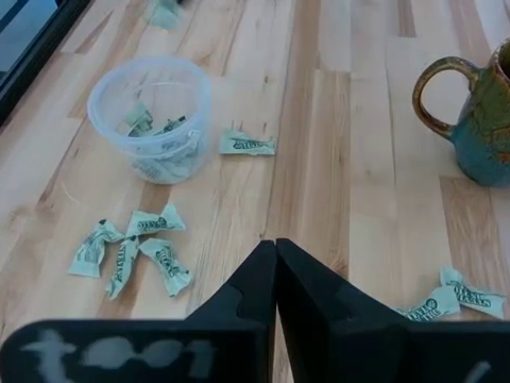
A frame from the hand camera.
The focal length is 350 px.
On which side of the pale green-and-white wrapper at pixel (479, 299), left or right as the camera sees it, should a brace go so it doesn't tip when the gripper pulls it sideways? Left.
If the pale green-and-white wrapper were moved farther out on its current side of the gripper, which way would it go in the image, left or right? Right.
